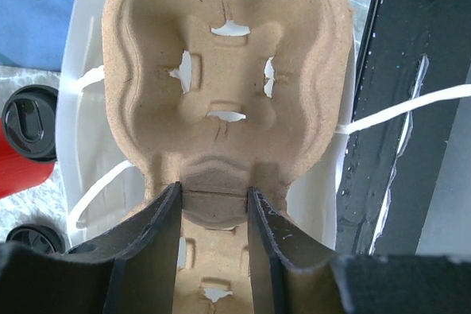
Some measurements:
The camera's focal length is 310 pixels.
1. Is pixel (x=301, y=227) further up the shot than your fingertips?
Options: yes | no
no
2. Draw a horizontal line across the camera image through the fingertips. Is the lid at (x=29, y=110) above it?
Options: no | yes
yes
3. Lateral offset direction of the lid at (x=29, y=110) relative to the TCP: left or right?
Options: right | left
left
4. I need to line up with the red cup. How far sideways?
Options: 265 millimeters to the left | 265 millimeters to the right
265 millimeters to the left
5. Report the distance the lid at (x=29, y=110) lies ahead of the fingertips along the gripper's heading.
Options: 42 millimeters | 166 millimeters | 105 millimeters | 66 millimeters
166 millimeters
